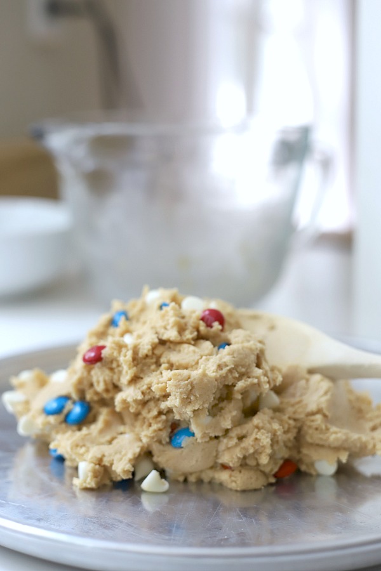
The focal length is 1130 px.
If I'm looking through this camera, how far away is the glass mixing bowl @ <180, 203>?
Approx. 39.3in.

